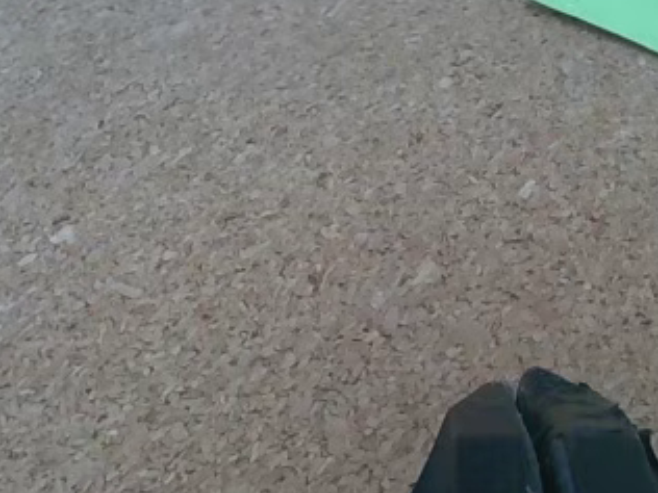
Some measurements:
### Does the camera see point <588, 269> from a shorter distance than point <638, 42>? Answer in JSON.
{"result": true}

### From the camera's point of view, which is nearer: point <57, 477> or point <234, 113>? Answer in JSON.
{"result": "point <57, 477>"}

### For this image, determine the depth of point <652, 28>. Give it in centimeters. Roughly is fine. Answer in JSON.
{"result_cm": 17}

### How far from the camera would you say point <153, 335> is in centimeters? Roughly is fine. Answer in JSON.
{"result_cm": 13}

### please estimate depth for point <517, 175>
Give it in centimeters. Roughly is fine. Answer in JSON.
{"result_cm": 14}

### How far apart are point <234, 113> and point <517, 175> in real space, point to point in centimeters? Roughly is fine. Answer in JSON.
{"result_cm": 6}

